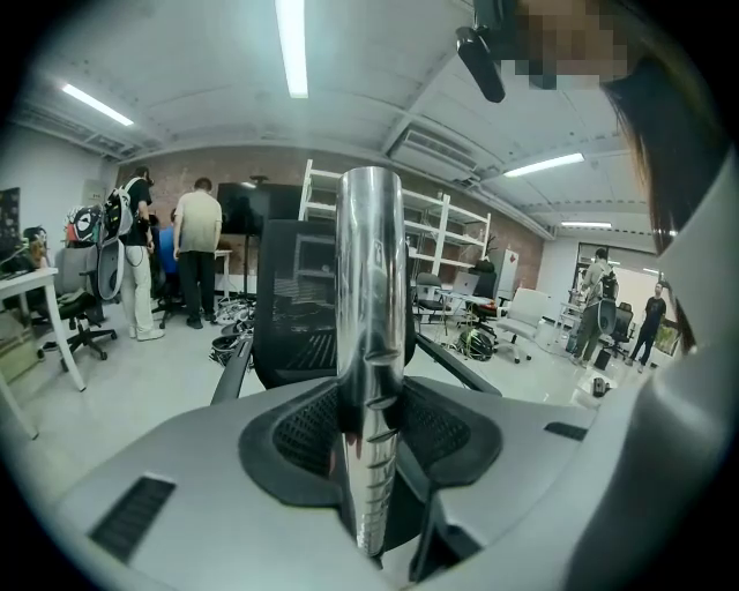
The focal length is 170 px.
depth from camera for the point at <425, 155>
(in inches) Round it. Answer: Roughly 93 inches
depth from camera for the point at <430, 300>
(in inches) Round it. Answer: Roughly 105 inches
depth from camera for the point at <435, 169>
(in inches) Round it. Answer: Roughly 107 inches
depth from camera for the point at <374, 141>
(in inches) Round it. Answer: Roughly 101 inches
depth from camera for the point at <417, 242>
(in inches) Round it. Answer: Roughly 128 inches
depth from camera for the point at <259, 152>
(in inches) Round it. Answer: Roughly 87 inches
